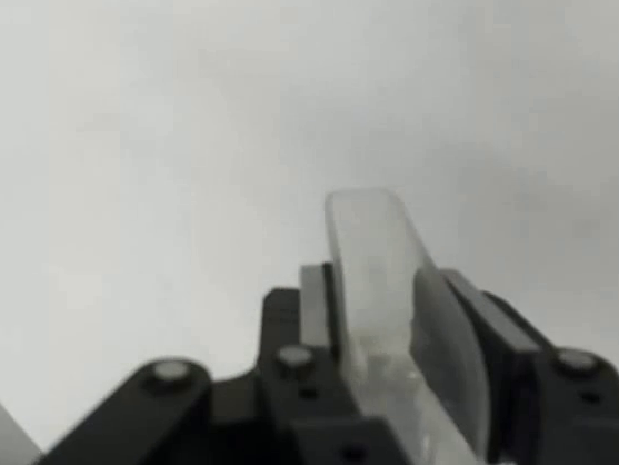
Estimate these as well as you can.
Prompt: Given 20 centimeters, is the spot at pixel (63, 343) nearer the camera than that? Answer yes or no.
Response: No.

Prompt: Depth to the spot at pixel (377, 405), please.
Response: The spot at pixel (377, 405) has a depth from the camera of 14.7 centimeters.

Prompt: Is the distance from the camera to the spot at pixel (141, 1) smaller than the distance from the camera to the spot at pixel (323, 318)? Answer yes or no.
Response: No.

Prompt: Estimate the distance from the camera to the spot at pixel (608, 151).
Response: Looking through the camera, the spot at pixel (608, 151) is about 34.4 centimeters away.

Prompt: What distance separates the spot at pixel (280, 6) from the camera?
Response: The range from the camera to the spot at pixel (280, 6) is 32.5 centimeters.

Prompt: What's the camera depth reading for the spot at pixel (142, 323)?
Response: The range from the camera to the spot at pixel (142, 323) is 41.8 centimeters.

